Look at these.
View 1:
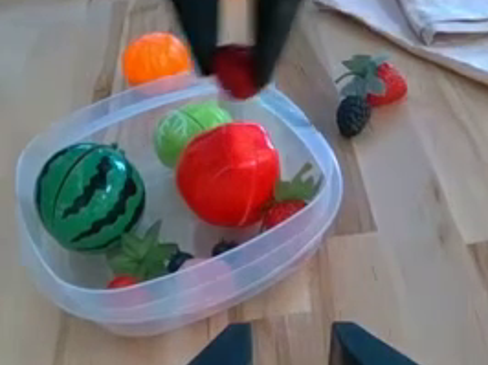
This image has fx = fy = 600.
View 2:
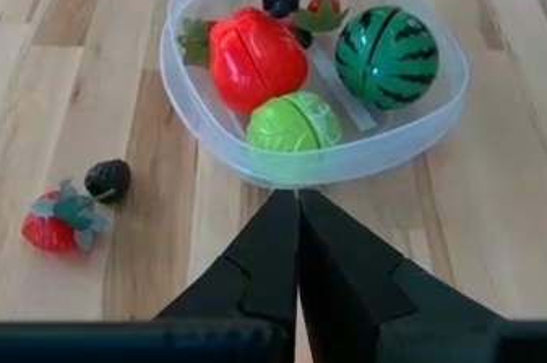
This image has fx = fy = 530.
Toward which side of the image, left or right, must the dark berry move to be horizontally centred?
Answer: right
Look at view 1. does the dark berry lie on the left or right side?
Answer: right
